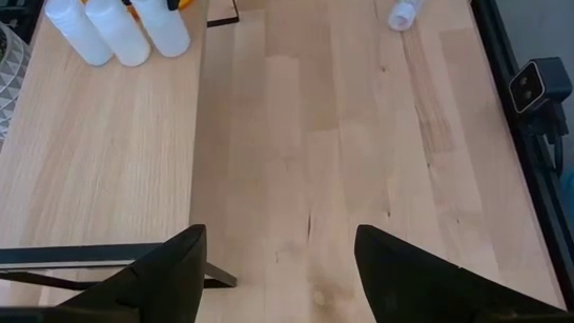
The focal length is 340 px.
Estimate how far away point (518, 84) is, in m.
0.375
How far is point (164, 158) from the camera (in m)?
0.278
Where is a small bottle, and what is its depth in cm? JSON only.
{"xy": [114, 21], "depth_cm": 28.9}
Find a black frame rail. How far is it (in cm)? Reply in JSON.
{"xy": [559, 236], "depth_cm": 33.3}
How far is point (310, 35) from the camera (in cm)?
49.2
